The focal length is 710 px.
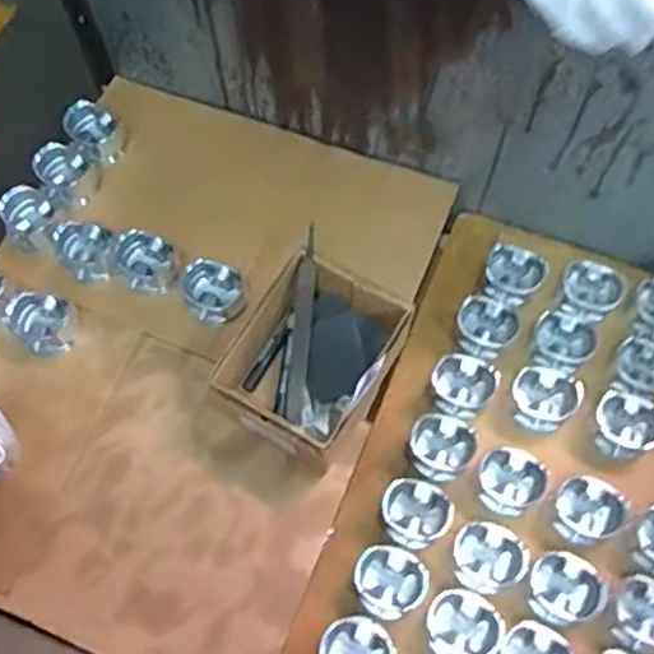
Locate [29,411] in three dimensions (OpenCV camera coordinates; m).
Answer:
(-0.348, 0.099, 0.827)

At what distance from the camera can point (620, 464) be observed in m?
0.856

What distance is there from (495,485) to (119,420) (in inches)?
17.30

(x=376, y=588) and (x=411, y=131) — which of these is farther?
(x=411, y=131)

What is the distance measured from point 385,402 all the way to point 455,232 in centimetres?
27.8

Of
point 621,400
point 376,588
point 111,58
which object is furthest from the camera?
point 111,58

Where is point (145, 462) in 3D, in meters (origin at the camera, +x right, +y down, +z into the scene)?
(-0.205, 0.153, 0.799)

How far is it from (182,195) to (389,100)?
318 millimetres

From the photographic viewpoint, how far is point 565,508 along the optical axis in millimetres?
810

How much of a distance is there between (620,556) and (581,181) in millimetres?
439

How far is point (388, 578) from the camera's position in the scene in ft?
2.539

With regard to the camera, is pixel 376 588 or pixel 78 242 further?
pixel 78 242

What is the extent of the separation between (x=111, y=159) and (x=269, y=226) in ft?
0.750

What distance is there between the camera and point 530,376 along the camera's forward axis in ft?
2.843

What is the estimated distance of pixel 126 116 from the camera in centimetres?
101.4

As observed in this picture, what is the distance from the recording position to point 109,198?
3.255ft

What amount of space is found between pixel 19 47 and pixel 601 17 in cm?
130.6

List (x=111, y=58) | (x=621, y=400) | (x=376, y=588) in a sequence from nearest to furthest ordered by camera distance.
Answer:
(x=376, y=588)
(x=621, y=400)
(x=111, y=58)

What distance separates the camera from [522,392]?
862mm

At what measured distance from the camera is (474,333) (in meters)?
0.892

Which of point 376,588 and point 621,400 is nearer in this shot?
point 376,588

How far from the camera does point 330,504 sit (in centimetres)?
77.9

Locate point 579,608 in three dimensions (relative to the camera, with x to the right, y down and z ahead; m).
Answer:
(0.272, 0.304, 0.764)
